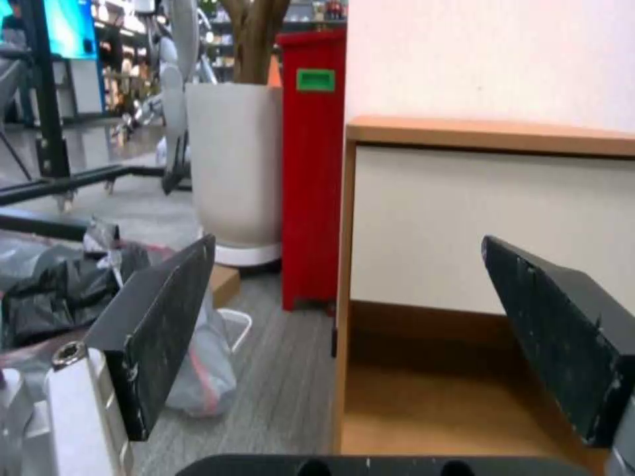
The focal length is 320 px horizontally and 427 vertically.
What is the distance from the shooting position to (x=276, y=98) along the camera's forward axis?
3.318 feet

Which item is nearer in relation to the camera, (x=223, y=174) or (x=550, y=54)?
(x=550, y=54)

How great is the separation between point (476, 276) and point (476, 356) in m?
0.40

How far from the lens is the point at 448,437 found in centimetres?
54.7

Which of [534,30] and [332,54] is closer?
[534,30]

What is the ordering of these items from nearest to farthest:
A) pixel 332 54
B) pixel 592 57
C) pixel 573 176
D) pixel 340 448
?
1. pixel 573 176
2. pixel 340 448
3. pixel 592 57
4. pixel 332 54

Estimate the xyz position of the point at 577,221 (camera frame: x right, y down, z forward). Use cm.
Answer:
(28.6, -1.5, 36.2)

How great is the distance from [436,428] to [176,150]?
4.246 feet

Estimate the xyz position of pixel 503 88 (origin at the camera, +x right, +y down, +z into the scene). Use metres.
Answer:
(0.363, -0.223, 0.643)

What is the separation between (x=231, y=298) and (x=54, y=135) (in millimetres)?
1549

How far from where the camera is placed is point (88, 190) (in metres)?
2.19

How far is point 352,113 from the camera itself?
0.70 meters

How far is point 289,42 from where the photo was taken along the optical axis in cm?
83.7

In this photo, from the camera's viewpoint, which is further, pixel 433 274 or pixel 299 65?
pixel 299 65

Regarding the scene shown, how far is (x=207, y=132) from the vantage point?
1014 mm

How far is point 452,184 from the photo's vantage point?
37.0 centimetres

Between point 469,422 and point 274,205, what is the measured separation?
2.411ft

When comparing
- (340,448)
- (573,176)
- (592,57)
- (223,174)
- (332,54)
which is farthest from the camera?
(223,174)

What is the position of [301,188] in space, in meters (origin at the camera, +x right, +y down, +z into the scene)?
(-0.050, -0.105, 0.910)

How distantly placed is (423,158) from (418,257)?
3.55 inches

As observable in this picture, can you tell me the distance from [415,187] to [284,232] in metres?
0.61

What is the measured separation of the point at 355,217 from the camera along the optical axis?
0.40 metres

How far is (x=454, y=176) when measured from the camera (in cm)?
36.8
